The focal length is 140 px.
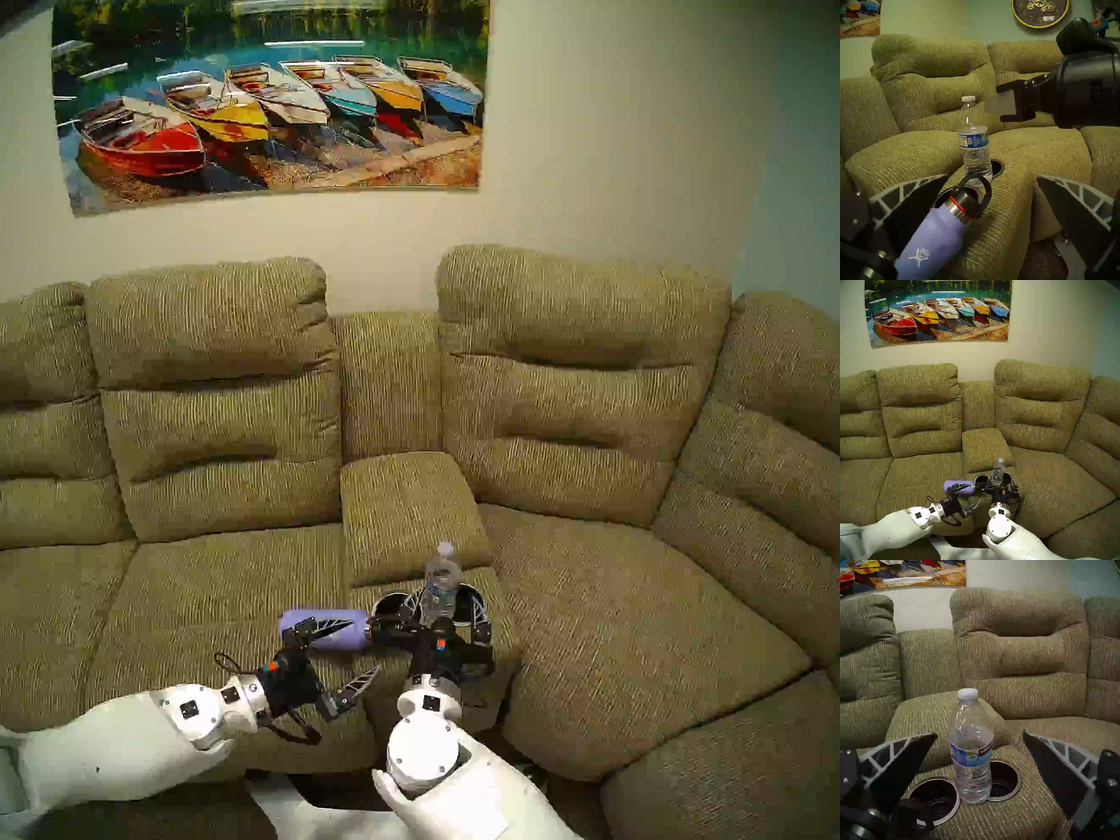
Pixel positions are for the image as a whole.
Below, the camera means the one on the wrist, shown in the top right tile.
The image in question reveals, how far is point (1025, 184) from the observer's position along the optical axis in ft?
1.108

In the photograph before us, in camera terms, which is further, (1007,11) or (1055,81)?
(1007,11)

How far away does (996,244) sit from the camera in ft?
0.654

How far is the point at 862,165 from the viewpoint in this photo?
1.043 ft

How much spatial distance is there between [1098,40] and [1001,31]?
67.54 inches

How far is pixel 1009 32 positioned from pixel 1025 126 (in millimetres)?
1155

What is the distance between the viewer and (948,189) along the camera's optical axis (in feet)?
1.077

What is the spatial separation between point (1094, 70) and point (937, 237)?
0.238 m

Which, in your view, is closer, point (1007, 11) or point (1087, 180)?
point (1087, 180)

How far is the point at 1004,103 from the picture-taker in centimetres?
14.2

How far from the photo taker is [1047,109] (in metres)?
0.126

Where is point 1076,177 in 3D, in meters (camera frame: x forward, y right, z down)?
(0.474, 0.372, 0.146)

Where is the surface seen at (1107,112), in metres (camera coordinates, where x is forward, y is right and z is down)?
(0.097, 0.109, -0.024)

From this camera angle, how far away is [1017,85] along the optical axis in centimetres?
12.6

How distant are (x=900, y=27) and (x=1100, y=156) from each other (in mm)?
1527

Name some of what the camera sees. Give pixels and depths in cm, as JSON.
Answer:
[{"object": "lavender flask", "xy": [933, 234], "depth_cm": 15.2}]

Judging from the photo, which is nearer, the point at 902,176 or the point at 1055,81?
the point at 1055,81

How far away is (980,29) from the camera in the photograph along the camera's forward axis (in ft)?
4.874
